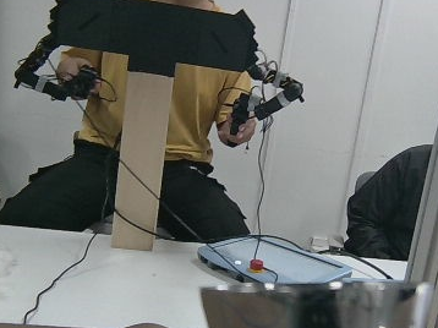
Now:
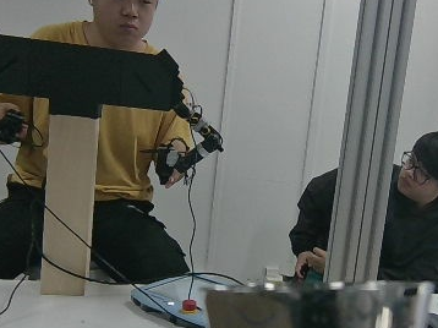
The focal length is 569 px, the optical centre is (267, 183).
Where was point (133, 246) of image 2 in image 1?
[197, 206]
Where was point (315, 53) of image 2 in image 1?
[374, 21]
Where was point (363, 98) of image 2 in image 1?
out of view
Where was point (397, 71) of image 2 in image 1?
out of view
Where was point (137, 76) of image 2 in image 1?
[213, 36]
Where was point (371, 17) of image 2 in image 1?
out of view
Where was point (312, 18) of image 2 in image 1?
out of view
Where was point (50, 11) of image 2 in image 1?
out of view
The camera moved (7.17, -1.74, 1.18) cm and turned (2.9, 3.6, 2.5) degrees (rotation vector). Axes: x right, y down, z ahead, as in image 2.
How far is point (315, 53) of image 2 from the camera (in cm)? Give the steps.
In image 1: (374, 21)
Lens distortion: small
Corrected for the turn = (374, 21) rotated by (-2.9, -3.6, -2.5) degrees = (330, 49)
Parallax in x = 330 - 315 = 15 px
Pixels from centre = 330 - 267 = 63 px
Depth = (focal length * move right - pixels from centre * move ahead) / parallax = (569 * 7.17 - 63 * 1.18) / 15 = (4079.73 - 74.34) / 15 = 4005.39 / 15 = 267.0 cm
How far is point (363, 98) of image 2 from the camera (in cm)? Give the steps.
In image 1: out of view, so can't triangulate
Depth ≈ 67.9 cm
